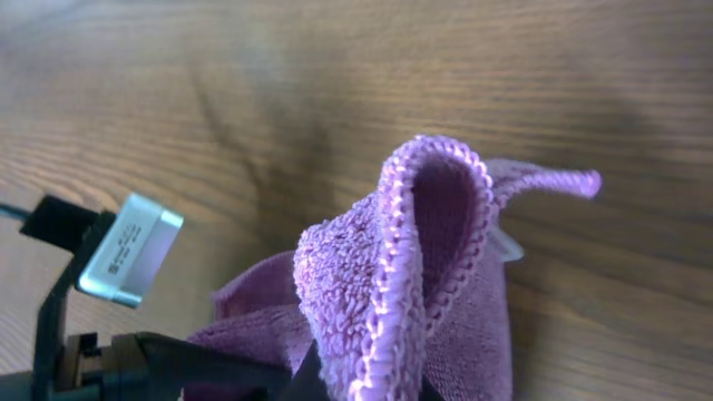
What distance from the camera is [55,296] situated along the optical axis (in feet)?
0.427

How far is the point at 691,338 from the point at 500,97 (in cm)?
13.4

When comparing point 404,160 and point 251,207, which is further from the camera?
point 251,207

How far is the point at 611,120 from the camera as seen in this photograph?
0.171 meters

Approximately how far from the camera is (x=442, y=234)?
0.323 ft

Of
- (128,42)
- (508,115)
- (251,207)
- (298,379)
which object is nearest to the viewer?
(298,379)

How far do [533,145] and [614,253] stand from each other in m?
0.062

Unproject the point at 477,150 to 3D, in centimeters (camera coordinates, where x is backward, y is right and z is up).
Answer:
(-19.4, 6.7, 2.6)

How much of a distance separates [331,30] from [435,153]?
20.1cm

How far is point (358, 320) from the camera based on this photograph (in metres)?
0.076

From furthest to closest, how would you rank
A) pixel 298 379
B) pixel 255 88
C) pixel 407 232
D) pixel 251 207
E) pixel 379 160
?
pixel 255 88 > pixel 251 207 > pixel 379 160 > pixel 407 232 > pixel 298 379

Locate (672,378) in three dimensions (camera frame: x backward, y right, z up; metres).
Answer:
(-0.140, 0.124, -0.070)

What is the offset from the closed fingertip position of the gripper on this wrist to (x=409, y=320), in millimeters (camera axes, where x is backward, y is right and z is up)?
(23, 11, 11)

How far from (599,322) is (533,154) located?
8.2 centimetres

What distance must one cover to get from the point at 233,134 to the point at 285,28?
93 millimetres

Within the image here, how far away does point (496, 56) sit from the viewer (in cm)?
20.3

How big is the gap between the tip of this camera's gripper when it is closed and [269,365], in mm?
114

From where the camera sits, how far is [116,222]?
141 millimetres

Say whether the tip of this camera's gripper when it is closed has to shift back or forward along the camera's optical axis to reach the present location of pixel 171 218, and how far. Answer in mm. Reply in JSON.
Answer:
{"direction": "forward", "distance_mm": 58}

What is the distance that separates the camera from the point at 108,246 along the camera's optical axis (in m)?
0.138

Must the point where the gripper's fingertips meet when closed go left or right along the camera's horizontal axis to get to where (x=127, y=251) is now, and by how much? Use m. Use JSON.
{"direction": "left", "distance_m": 0.088}

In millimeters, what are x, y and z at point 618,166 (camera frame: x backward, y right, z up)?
(-165, 122, 15)

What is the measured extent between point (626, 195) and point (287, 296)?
0.178 meters

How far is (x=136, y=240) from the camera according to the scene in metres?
0.143

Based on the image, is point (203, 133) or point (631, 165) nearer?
point (631, 165)

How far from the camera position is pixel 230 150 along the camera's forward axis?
0.272 meters

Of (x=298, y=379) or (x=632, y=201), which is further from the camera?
(x=632, y=201)
